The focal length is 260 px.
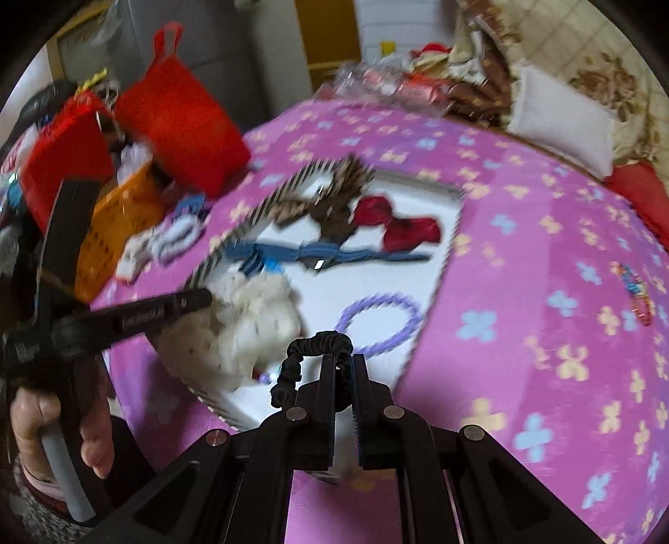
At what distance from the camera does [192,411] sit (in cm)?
19.4

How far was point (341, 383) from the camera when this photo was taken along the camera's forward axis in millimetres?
116

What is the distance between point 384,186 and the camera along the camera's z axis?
0.33m

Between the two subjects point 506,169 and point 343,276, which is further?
point 506,169

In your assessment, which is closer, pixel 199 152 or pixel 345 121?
pixel 199 152

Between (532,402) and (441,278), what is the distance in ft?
0.49

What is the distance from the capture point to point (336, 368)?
0.397ft

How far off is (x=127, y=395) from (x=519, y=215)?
0.55 meters

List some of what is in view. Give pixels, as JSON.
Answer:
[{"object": "black scrunchie", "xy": [317, 339]}]

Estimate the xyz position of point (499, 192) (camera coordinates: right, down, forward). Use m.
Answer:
(0.251, -0.162, 0.318)

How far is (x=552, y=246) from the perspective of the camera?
247 mm

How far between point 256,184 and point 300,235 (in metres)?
0.19

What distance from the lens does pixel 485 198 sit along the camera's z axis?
12.19 inches

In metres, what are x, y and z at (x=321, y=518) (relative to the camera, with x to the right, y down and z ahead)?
(-0.011, 0.161, 0.135)

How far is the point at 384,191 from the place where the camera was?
0.33 m

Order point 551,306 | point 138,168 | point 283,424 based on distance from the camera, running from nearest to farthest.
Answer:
point 283,424
point 551,306
point 138,168

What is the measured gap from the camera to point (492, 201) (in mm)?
305

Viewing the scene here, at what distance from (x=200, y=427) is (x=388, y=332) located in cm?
18.8
